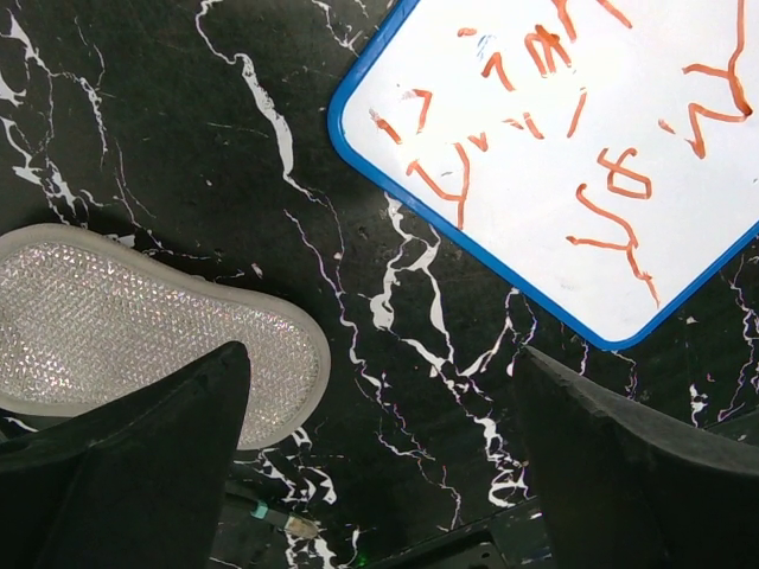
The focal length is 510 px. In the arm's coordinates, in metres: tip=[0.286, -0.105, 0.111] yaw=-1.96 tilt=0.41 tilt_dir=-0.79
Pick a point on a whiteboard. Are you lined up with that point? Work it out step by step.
Whiteboard: pixel (600, 133)
Going straight down, the gripper lands at: (345, 229)
Gap right in the picture ≈ 0.112 m
Gap up in the picture ≈ 0.041 m
Picture right, in the arm's axes = (cos(yaw), sin(yaw)) = (cos(-1.96), sin(-1.96)) = (-0.379, -0.925)
Picture up, in the arm's axes = (-sin(yaw), cos(yaw)) = (0.925, -0.379)
Move = gap right · picture right + gap up · picture up = 0.112 · (-0.379, -0.925) + 0.041 · (0.925, -0.379) = (-0.005, -0.119) m
Target = tip + move = (0.286, -0.105) + (-0.005, -0.119) = (0.281, -0.224) m
Length of the move = √((-0.005)² + (-0.119)²) = 0.119 m
Lined up (within 0.02 m)? 0.119 ≥ 0.02, so no
